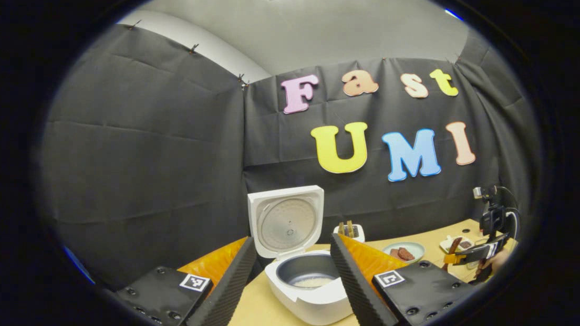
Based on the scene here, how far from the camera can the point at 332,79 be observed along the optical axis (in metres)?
1.061

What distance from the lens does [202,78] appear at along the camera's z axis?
900 mm

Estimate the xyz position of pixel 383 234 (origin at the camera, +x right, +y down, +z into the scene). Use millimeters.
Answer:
(556, 483, 799)

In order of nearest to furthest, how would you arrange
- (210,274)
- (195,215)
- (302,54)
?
(210,274) → (195,215) → (302,54)

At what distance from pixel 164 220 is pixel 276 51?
3.032 meters

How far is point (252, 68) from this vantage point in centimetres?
250.4

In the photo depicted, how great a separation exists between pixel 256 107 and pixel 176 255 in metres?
1.275

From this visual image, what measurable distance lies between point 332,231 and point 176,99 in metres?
1.265

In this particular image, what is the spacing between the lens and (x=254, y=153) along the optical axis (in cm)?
117.3

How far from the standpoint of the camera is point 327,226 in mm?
936

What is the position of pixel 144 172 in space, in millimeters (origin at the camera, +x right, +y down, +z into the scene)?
(-632, 47, 522)

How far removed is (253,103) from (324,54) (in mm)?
2057

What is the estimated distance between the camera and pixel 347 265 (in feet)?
0.293

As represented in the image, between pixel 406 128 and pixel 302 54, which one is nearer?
pixel 406 128

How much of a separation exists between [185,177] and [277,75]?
1.145 metres

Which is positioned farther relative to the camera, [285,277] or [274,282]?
[285,277]

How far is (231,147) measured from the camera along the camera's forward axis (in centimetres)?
110.8

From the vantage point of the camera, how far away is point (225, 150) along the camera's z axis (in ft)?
3.414

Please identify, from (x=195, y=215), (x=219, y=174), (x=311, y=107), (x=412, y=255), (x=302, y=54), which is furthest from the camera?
(x=302, y=54)

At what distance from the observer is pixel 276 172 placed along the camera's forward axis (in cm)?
108.2

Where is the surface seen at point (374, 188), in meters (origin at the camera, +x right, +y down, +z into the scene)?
(0.482, 0.166, 0.862)

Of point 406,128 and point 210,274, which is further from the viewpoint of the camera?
point 406,128

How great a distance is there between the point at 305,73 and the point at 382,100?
0.648 metres
